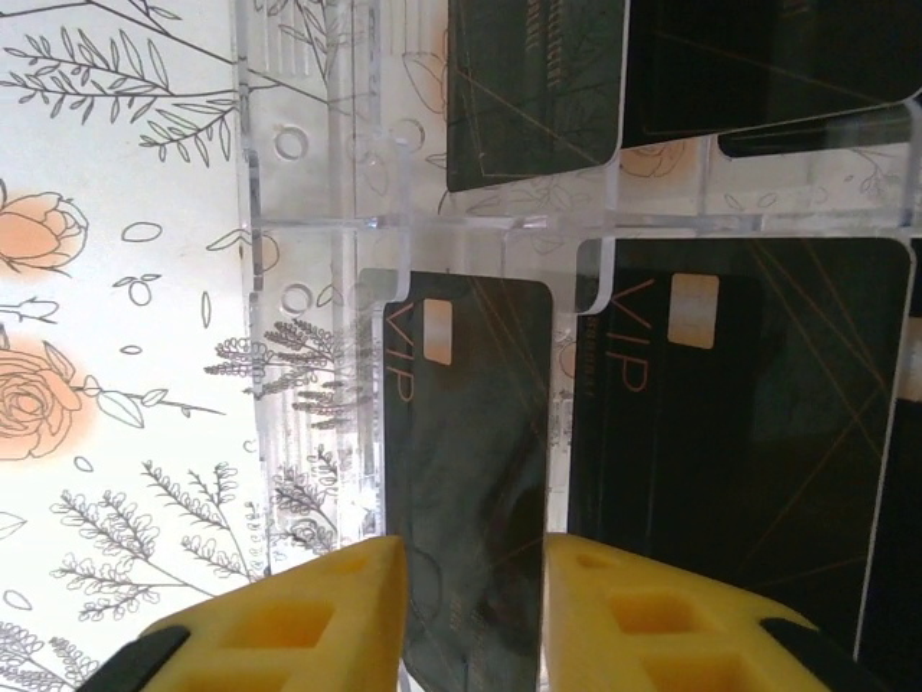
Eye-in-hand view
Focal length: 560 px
(1) Figure out the distance from the fingertips to the black credit card at [479, 623]. I need it in centimeters.
Solution: 1.4
